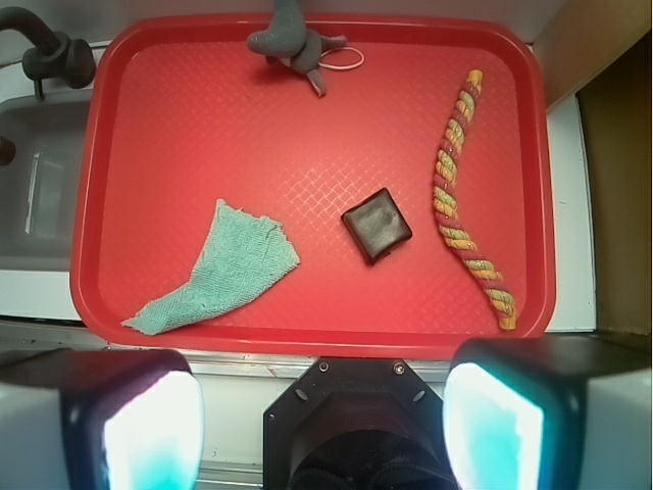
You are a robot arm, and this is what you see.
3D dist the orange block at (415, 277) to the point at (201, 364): not in view
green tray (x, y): not in the image
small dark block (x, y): (375, 225)
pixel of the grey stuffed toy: (289, 40)
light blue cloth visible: yep
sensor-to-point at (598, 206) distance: 11.0 inches
